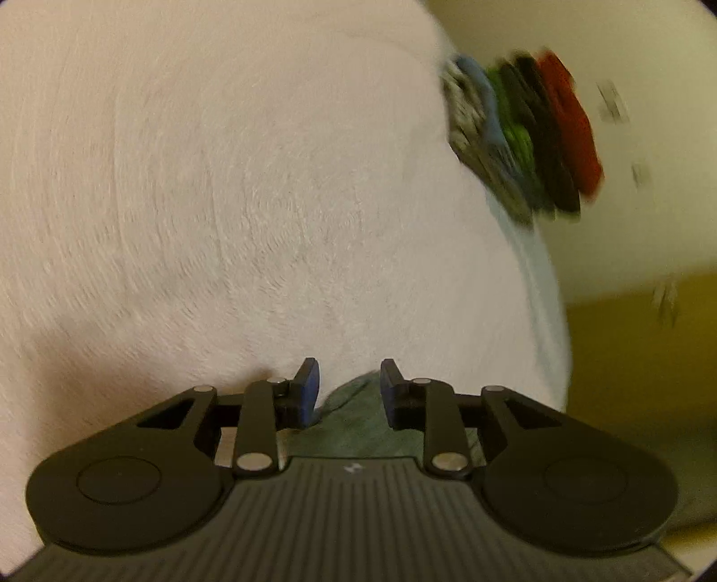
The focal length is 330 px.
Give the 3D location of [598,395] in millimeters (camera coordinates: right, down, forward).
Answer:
(1184, 491, 1245)

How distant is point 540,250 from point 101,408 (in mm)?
795

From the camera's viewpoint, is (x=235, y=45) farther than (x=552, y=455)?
Yes

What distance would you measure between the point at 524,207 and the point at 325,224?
0.488 m

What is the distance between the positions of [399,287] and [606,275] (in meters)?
1.387

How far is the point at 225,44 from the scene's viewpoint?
218mm

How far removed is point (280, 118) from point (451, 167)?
281mm

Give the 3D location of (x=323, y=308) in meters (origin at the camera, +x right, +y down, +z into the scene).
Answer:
(-0.020, 0.011, 0.237)

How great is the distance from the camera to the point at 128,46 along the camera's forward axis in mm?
156

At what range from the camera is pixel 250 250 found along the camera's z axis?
0.207 m

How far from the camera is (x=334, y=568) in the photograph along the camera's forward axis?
36mm

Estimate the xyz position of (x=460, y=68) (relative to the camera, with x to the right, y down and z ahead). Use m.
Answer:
(0.194, -0.406, 0.485)

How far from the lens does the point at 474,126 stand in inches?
17.68

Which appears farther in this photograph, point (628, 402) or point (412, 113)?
point (628, 402)

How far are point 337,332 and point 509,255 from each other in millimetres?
398

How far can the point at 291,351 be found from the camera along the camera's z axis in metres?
0.212

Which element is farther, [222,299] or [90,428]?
[222,299]

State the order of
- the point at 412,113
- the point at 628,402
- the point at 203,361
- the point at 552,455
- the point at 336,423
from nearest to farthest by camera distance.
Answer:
the point at 552,455 → the point at 203,361 → the point at 336,423 → the point at 412,113 → the point at 628,402

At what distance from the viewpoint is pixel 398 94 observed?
0.384 meters

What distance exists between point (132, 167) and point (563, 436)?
23.1 cm

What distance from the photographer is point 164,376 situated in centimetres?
15.2

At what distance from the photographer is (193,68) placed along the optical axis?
195 mm

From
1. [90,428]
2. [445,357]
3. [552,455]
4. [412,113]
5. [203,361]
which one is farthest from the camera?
[412,113]
